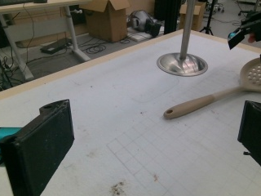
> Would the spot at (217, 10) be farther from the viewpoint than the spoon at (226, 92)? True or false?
true
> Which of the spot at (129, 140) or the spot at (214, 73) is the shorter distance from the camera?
the spot at (129, 140)
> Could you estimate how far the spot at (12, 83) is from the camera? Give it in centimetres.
roughly 161.1 centimeters
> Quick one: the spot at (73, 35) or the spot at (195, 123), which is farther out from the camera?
the spot at (73, 35)
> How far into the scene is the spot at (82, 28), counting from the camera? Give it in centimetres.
roughly 251.9 centimeters
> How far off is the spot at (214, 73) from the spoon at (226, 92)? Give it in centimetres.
roughly 10.4 centimeters
